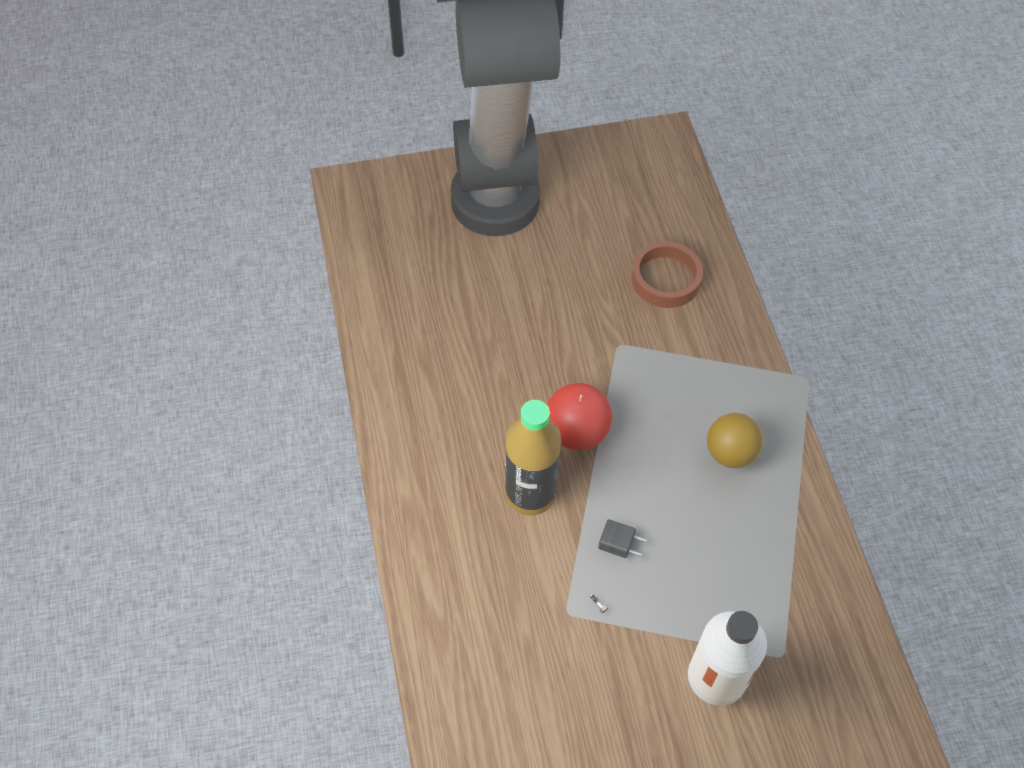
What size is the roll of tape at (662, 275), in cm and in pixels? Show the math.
Physical span ≈ 9.3 cm
Edges: (632, 275), (702, 275)
Span in pixels = 702 - 632 = 70 px
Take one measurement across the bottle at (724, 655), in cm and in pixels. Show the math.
Physical span ≈ 6.1 cm
Edges: (699, 643), (755, 671)
Span in pixels = √((755 - 699)² + (671 - 643)²) = 63 px
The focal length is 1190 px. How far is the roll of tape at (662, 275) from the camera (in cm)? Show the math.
Depth = focal length × physical span / span in pixels = 1190 × 9.3 / 70 = 158.1 cm
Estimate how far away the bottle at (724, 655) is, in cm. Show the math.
Depth = focal length × physical span / span in pixels = 1190 × 6.1 / 63 = 115.2 cm
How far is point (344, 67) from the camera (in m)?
2.799
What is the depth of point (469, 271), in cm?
160.0
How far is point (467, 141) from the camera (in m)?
1.527
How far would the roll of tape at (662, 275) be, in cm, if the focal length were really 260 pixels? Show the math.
Depth = focal length × physical span / span in pixels = 260 × 9.3 / 70 = 34.5 cm
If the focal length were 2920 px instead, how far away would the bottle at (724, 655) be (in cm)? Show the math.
Depth = focal length × physical span / span in pixels = 2920 × 6.1 / 63 = 282.7 cm
